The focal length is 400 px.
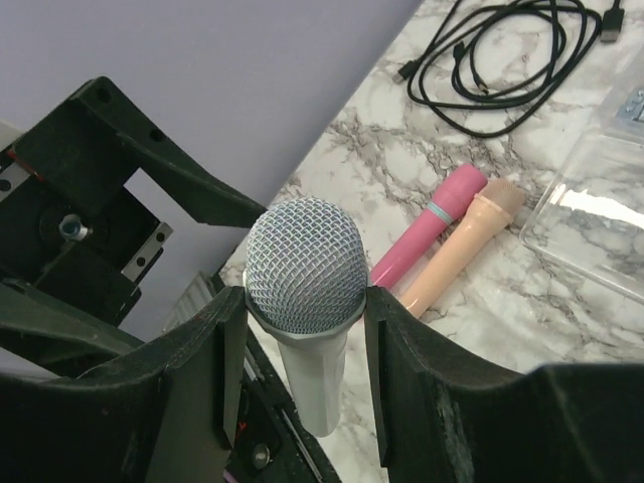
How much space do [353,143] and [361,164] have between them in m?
0.052

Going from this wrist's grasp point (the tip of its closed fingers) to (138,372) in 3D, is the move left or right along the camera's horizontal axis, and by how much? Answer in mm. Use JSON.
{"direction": "left", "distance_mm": 28}

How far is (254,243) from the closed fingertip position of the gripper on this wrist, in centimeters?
3.0

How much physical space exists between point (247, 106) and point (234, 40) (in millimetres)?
101

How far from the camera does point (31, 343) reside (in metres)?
0.185

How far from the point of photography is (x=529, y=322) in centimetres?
39.5

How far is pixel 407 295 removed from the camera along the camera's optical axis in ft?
1.497

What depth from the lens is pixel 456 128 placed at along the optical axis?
1.759 ft

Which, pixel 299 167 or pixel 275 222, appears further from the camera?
pixel 299 167

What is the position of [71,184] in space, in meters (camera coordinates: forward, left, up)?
(0.206, 0.133, 0.031)

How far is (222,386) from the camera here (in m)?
0.100

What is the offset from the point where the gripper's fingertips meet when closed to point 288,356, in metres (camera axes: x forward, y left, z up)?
(0.030, 0.010, -0.032)

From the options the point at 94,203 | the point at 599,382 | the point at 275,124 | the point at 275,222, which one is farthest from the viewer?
the point at 275,124

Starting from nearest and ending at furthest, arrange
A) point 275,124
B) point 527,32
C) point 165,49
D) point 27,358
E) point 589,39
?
point 27,358
point 589,39
point 527,32
point 165,49
point 275,124

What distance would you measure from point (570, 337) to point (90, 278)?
39.8 centimetres

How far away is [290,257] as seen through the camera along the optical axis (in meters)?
0.128

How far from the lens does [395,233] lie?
53.5cm

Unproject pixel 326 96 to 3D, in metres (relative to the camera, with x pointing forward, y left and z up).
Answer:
(0.725, -0.003, 0.271)

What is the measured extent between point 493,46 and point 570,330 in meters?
0.399

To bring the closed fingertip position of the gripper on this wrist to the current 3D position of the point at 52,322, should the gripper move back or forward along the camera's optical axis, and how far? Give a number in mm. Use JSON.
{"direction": "forward", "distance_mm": 19}

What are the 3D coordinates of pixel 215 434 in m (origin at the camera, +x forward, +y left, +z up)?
(0.095, 0.026, -0.046)

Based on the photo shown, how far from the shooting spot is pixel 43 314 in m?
0.168

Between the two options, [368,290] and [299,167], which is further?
[299,167]

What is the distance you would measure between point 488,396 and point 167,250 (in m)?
0.749

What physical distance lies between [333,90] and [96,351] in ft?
2.144

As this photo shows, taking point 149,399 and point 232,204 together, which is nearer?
point 149,399

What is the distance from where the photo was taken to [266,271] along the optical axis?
130mm
